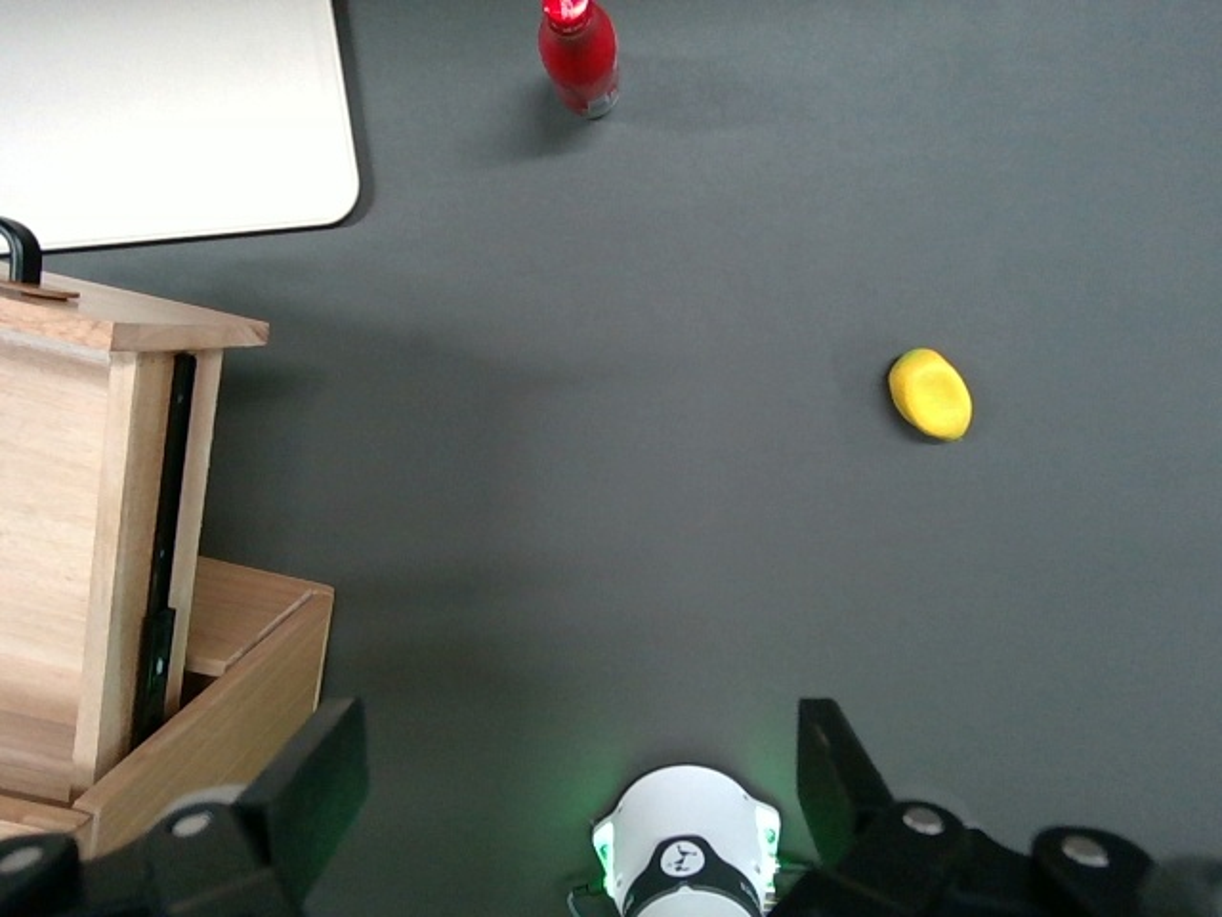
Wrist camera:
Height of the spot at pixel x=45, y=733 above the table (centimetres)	24
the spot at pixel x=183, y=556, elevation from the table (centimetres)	22
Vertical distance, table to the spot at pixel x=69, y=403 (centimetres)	21
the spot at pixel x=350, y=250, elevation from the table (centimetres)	0
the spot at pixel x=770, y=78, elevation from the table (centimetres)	0
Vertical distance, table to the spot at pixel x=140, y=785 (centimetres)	27
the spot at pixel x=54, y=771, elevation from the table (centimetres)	28
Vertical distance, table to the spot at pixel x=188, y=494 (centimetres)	22
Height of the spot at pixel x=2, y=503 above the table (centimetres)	21
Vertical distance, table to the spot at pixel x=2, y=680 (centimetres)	22
